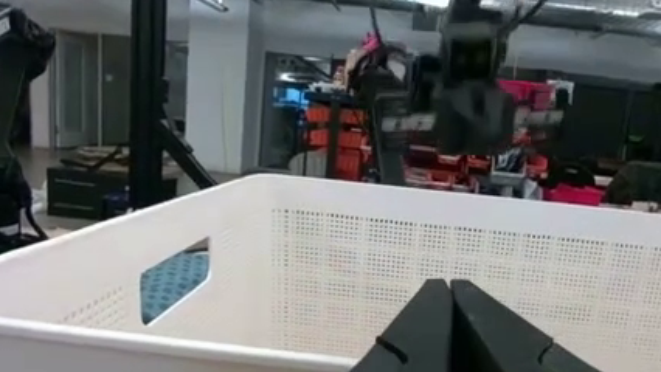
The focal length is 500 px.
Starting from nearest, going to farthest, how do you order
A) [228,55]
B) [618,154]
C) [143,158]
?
[143,158]
[618,154]
[228,55]

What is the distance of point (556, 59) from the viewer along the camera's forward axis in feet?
14.957

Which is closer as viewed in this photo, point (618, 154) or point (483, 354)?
point (483, 354)

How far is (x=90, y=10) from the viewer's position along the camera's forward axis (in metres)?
5.317

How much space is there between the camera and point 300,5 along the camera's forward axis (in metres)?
5.302

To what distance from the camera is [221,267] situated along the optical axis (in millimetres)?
311

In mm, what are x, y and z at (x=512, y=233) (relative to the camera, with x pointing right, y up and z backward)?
(139, -36, -367)

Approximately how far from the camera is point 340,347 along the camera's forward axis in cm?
39.0

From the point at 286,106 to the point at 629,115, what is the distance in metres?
3.274

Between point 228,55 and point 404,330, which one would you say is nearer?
point 404,330

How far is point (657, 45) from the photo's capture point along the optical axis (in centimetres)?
438.2

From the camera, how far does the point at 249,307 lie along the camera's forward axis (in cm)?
35.1

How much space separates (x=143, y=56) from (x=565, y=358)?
742 mm

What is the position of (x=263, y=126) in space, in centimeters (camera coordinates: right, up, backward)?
(-68.8, 61.7, -543.8)

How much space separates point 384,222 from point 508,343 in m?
0.316

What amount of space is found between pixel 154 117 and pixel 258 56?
4.843 meters

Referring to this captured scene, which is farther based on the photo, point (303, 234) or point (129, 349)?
point (303, 234)

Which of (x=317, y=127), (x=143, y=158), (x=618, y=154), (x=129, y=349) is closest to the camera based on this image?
(x=129, y=349)

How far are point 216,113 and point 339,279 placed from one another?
5262 millimetres

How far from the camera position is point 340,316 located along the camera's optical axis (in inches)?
15.33

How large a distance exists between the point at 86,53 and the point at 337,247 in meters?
5.687

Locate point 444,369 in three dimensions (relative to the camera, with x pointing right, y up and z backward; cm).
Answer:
(1.5, -2.4, -6.3)

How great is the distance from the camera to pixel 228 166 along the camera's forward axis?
17.892 feet
